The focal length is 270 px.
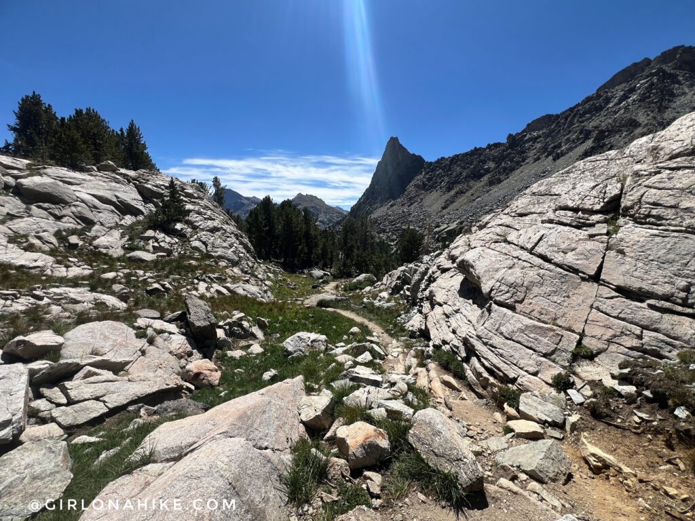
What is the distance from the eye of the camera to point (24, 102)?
57344 mm

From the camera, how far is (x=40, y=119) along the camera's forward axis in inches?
2216

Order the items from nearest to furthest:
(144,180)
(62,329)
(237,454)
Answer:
(237,454), (62,329), (144,180)

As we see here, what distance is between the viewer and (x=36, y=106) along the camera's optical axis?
57.0 meters

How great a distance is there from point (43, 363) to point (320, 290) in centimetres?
3333

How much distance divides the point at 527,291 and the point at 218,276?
26243mm

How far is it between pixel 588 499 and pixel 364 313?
19.7m

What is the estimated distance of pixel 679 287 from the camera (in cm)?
968

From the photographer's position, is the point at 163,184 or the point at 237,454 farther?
the point at 163,184

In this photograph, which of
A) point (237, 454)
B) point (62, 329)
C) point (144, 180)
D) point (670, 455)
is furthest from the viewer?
point (144, 180)

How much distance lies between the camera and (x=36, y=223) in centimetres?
2325

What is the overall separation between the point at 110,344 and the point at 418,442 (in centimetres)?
1242

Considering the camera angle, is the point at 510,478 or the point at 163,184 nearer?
the point at 510,478

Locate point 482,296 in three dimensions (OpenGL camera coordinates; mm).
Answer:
(7374, -1941, -14766)

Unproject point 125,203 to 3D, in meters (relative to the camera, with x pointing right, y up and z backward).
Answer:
(-27.93, 7.12, -34.06)

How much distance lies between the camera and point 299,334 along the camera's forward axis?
619 inches

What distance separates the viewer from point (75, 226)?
26.0m

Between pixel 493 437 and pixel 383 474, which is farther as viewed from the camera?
pixel 493 437

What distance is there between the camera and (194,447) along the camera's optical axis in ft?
18.8

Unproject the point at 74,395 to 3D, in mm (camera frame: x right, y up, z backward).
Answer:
(-8722, -4323, -8656)

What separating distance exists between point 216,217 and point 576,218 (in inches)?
1737

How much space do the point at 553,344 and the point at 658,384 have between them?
286cm

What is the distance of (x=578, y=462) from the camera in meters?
6.64
